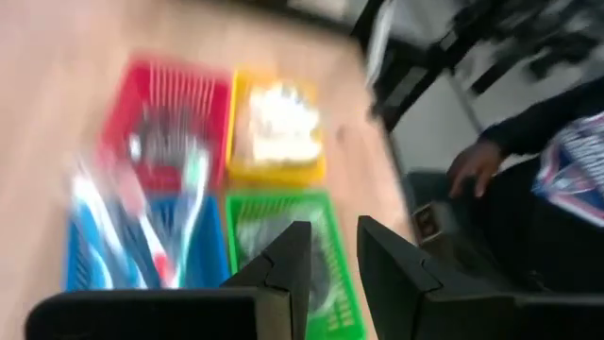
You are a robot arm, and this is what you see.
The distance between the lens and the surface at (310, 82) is 515 mm.
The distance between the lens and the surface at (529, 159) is 643 mm.
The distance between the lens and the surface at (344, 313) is 284 mm.
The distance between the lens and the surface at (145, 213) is 252 mm.
